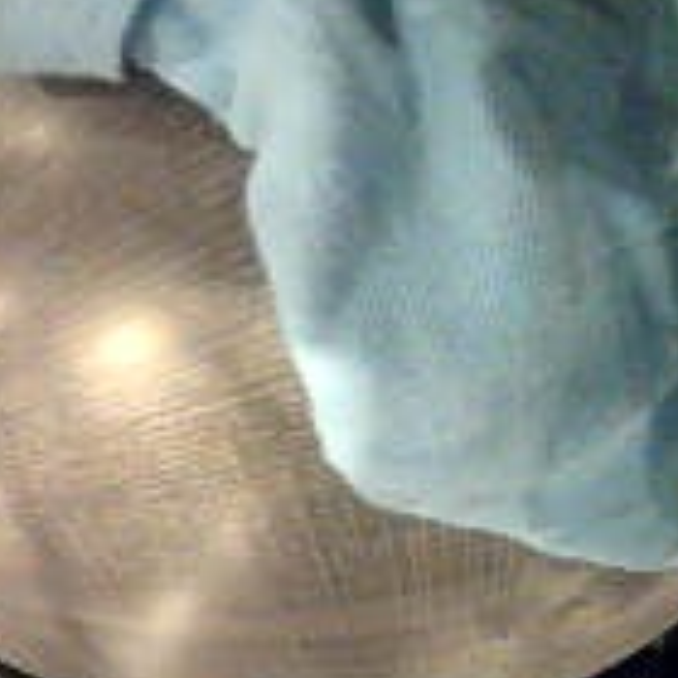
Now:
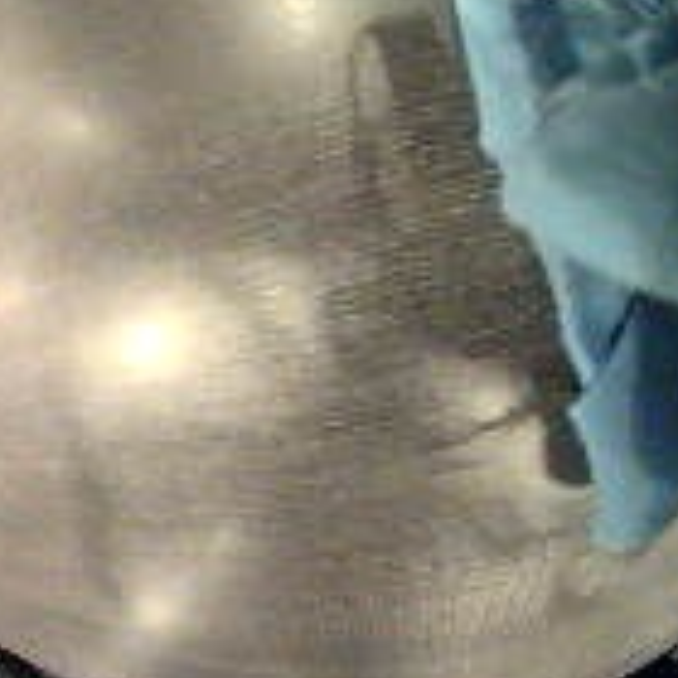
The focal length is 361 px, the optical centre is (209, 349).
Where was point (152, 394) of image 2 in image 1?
out of view
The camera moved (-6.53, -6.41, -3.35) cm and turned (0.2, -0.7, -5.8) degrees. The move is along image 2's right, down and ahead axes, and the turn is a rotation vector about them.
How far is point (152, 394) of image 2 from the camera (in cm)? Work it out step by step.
Match in image 1: out of view, so can't triangulate
Estimated depth ≈ 11.2 cm
